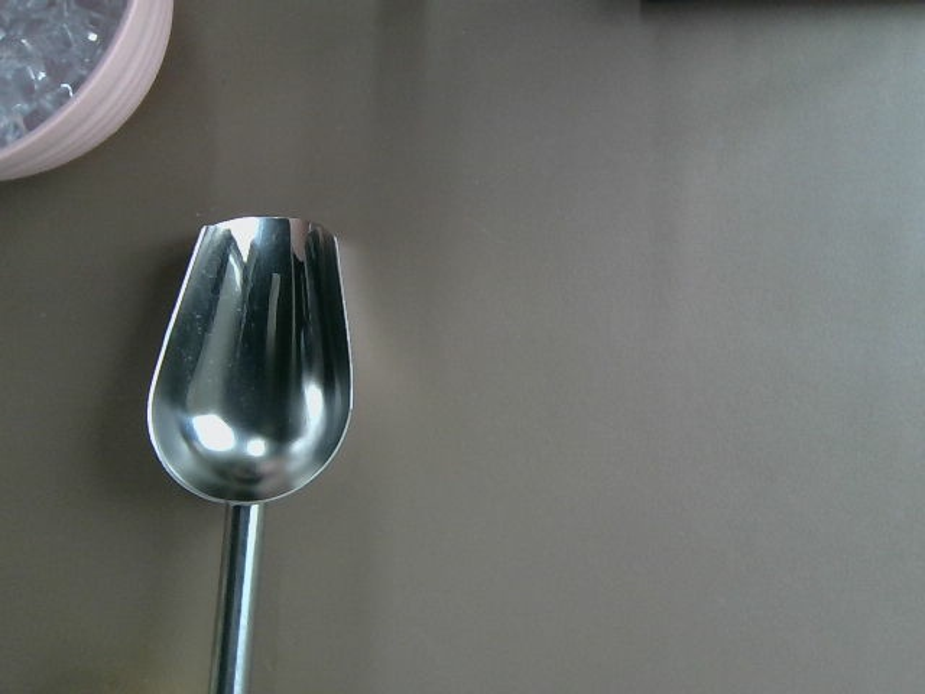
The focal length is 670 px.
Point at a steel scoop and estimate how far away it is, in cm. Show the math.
Position in the image: (253, 363)
Edge pixels: (148, 425), (317, 475)
Apparent size = √((317 − 148)² + (475 − 425)²) = 176 px
True size ≈ 8.5 cm
Distance = focal length × true size / apparent size = 670 × 8.5 / 176 = 32.4 cm
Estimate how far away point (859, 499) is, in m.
0.364
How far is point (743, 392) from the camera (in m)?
0.364
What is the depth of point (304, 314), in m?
0.349
